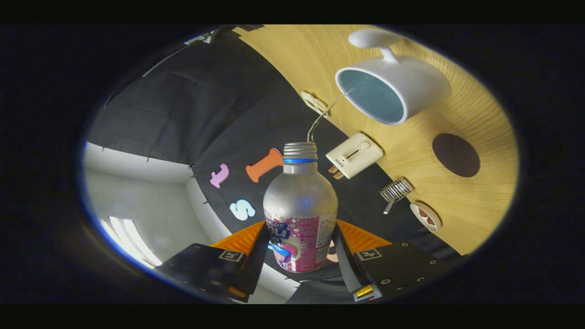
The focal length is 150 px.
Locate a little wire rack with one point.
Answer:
(397,191)

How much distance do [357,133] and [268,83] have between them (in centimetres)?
62.1

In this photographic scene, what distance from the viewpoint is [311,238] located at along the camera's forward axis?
105 millimetres

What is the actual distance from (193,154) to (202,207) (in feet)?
2.578

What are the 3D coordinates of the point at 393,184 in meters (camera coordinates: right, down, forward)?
(0.323, 0.053, 0.423)

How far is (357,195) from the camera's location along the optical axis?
0.693 m

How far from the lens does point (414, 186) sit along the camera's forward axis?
0.341 metres

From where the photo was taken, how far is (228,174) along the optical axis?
0.905m

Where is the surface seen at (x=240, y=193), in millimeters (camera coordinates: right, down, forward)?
(-351, 165, 884)

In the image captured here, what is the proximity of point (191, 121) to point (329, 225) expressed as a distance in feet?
2.882

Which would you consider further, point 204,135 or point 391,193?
point 204,135

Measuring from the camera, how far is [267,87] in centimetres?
72.6

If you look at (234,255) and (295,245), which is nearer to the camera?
(234,255)

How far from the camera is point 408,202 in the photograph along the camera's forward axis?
0.614 metres

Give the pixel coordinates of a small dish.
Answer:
[426, 215]

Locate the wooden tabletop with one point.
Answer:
(461, 119)

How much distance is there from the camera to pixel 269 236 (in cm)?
12.8

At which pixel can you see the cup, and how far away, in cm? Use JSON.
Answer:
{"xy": [393, 77], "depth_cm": 6.0}

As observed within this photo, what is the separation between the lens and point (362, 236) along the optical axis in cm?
10.1

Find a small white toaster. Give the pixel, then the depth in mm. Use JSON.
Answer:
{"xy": [354, 155], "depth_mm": 409}

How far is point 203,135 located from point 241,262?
3.136 feet

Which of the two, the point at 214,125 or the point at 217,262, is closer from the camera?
the point at 217,262

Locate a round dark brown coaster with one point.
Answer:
[456, 155]
